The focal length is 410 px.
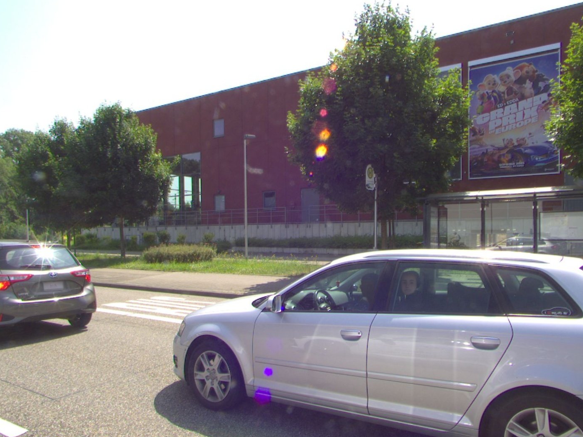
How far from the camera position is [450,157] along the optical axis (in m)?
12.4

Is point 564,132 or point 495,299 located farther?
point 564,132

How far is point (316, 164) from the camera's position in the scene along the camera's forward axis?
13.7 meters

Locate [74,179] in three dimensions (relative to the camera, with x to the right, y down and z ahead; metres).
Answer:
(-10.79, -1.88, 20.59)

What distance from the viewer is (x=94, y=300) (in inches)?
270

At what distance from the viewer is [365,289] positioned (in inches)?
134

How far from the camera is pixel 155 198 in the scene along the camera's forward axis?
2223 centimetres

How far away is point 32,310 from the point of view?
6.10m

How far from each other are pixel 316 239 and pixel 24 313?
67.3 ft

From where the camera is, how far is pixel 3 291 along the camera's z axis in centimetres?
593

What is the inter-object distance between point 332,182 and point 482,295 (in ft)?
34.6

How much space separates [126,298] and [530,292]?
10.2 metres

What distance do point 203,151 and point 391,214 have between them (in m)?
24.0

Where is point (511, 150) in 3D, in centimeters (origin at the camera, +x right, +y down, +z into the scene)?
(1184, -350, 2225)

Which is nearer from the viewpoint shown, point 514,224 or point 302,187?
point 514,224

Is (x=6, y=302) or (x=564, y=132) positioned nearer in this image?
(x=6, y=302)

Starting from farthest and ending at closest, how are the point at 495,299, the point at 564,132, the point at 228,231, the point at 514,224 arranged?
1. the point at 228,231
2. the point at 514,224
3. the point at 564,132
4. the point at 495,299

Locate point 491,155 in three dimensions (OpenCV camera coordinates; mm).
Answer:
(11024, -3334, 22710)

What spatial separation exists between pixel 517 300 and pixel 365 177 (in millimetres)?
11268

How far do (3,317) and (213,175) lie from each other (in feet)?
92.4

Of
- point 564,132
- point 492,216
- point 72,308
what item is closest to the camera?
point 72,308

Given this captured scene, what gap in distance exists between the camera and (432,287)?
4.13 meters

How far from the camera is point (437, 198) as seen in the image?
39.2ft
